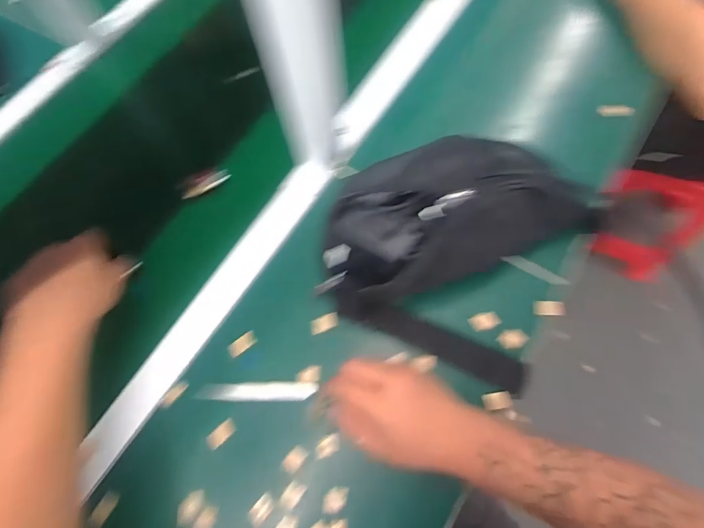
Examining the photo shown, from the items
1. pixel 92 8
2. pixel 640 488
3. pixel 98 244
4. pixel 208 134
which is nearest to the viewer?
pixel 640 488

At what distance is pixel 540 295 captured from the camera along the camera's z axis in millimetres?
423

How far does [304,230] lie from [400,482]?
307mm

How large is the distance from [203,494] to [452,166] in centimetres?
41.4

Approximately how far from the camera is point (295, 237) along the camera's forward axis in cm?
44.7

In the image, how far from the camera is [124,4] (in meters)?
0.604

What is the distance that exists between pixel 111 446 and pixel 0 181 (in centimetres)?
48.4

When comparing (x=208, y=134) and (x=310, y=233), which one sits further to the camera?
(x=208, y=134)

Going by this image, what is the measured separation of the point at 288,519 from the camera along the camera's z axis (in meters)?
0.362

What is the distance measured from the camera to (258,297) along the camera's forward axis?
43.1 centimetres

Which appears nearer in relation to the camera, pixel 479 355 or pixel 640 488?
pixel 640 488

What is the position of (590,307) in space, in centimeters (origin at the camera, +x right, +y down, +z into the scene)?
(70.2, 12.8, 113.5)

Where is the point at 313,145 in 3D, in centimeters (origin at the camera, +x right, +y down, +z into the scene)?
(-4.7, -14.5, 46.9)

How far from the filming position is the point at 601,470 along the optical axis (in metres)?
0.327

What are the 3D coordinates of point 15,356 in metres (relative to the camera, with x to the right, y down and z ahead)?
(-0.267, 0.074, 0.306)

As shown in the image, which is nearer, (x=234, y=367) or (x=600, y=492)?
(x=600, y=492)

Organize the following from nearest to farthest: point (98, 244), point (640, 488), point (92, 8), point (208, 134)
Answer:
point (640, 488), point (98, 244), point (92, 8), point (208, 134)

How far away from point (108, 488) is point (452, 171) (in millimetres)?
470

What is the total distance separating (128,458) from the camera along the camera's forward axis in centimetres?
38.7

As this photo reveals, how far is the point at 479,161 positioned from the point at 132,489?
482 mm

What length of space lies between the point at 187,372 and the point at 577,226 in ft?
1.507

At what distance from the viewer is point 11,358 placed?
0.308m

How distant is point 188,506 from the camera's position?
0.365 meters
